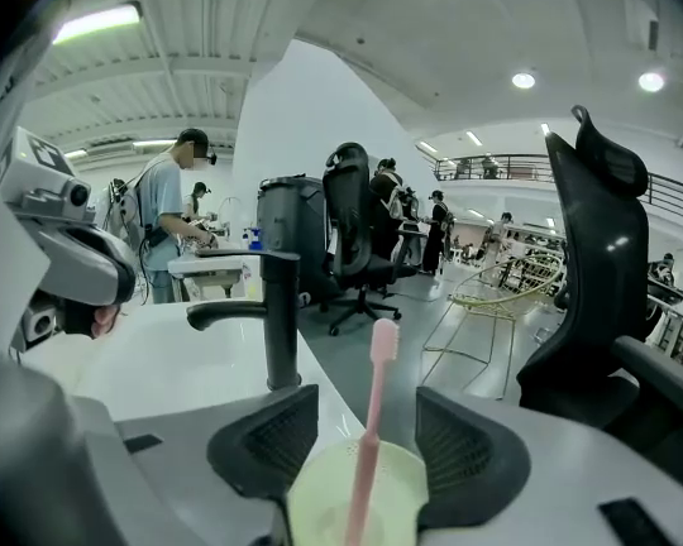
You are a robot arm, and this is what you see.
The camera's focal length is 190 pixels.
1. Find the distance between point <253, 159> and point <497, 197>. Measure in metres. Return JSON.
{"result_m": 5.488}
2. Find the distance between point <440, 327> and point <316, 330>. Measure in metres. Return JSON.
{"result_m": 1.006}
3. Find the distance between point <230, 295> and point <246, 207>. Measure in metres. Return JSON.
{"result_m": 0.867}
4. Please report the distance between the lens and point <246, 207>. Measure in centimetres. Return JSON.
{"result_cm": 162.6}
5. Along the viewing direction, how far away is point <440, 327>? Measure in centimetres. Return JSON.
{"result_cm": 141.0}
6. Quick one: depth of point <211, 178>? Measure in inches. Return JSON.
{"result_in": 136.6}
